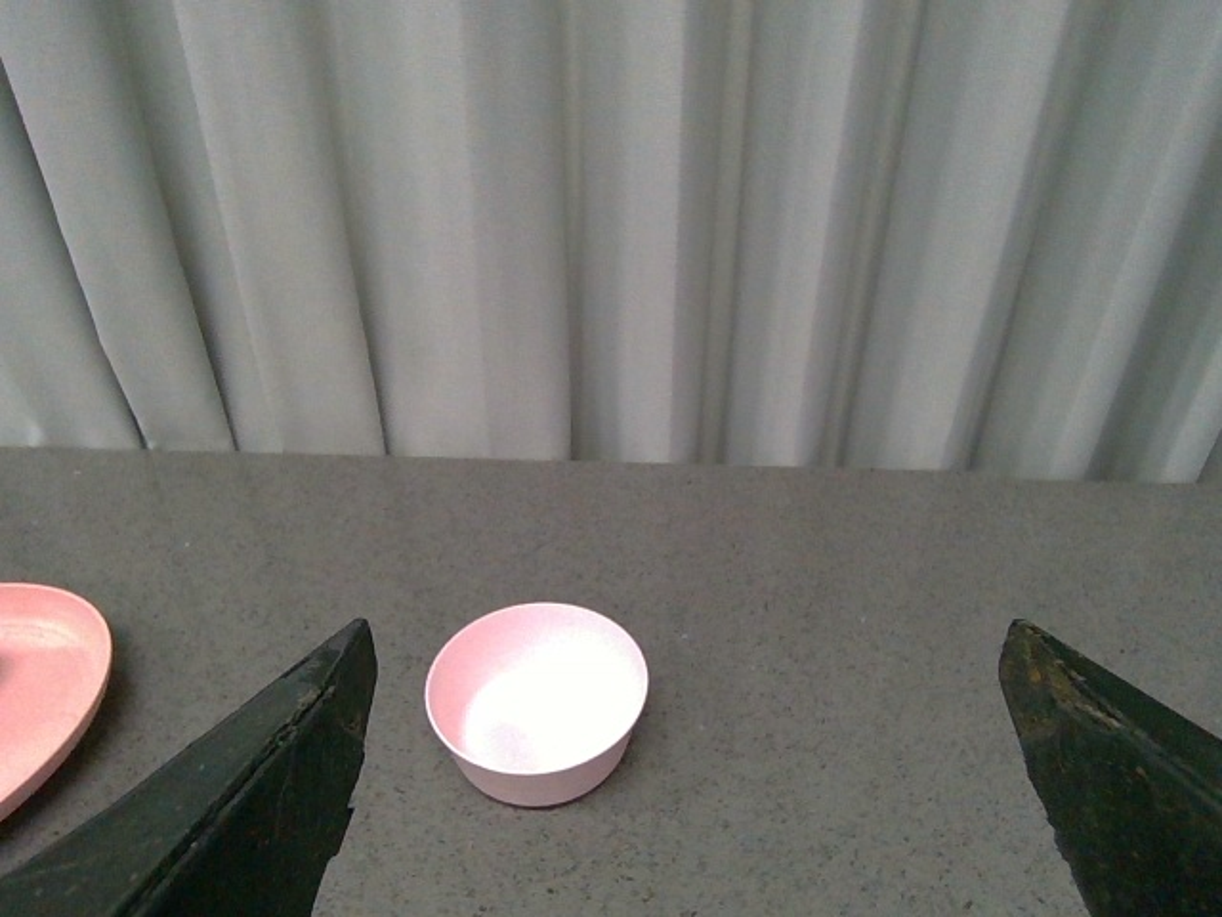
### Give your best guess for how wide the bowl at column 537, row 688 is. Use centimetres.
12.4 cm or so.

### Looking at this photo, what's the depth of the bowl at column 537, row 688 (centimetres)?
I'd estimate 46.9 cm.

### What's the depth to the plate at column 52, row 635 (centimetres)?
Approximately 49.6 cm.

